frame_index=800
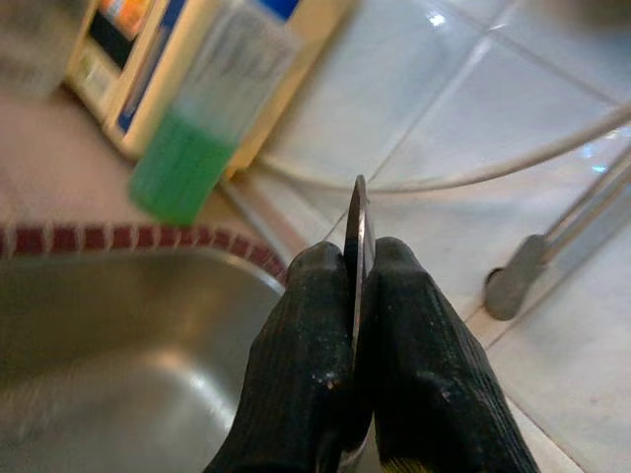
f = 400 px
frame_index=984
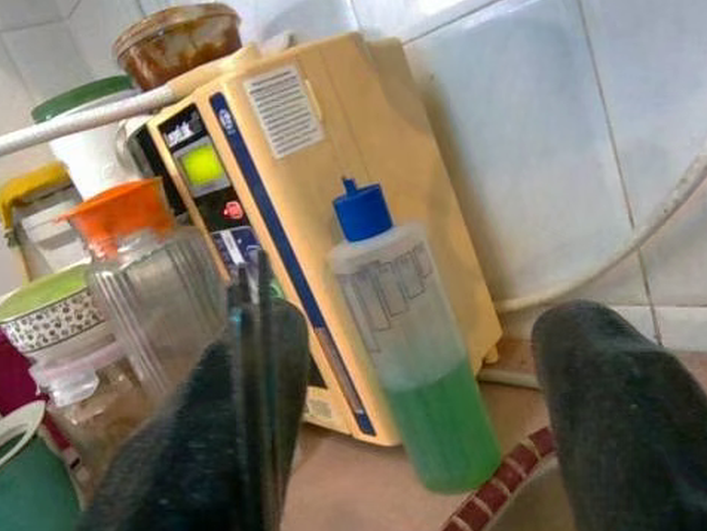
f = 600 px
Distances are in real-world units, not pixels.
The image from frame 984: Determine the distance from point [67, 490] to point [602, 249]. 46.9 cm
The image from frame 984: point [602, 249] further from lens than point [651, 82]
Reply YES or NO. YES
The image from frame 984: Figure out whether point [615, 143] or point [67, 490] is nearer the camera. point [615, 143]
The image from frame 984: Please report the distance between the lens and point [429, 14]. 45.1 cm
